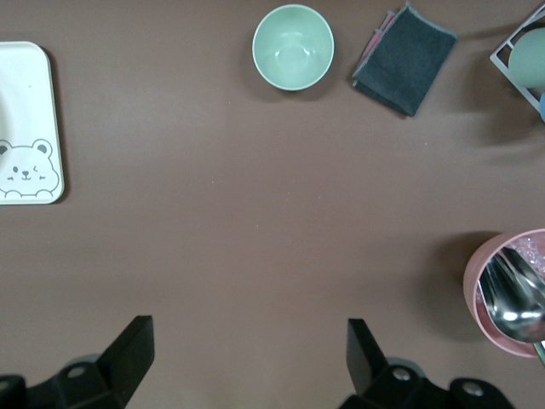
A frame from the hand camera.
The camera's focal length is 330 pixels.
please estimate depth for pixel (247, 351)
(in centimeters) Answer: 60.3
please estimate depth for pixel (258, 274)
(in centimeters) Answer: 58.3
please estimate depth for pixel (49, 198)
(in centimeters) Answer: 57.4
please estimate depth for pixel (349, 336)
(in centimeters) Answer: 14.0
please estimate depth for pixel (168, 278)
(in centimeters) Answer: 59.1
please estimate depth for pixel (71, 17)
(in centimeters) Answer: 53.9
